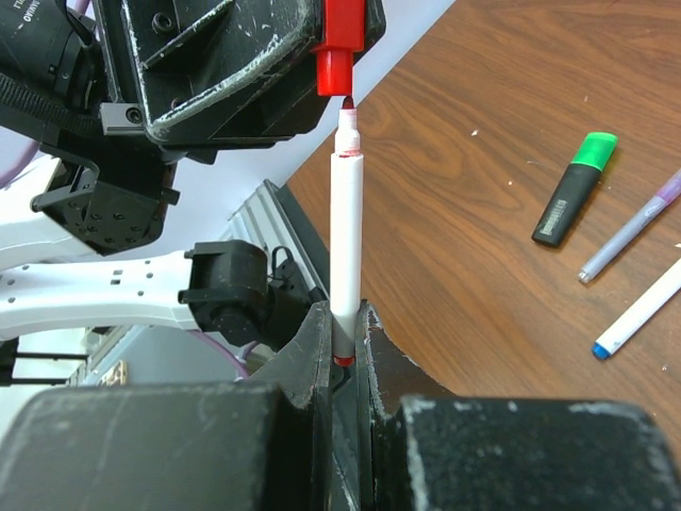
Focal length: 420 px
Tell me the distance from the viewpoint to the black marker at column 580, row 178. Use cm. 34.3 cm.
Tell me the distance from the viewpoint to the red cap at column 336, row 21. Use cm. 9.5 cm.
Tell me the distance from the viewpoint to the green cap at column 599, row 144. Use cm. 34.4 cm.
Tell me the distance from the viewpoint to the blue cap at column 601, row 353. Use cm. 28.9 cm.
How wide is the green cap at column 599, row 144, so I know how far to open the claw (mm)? 24 mm.
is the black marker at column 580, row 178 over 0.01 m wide Yes.
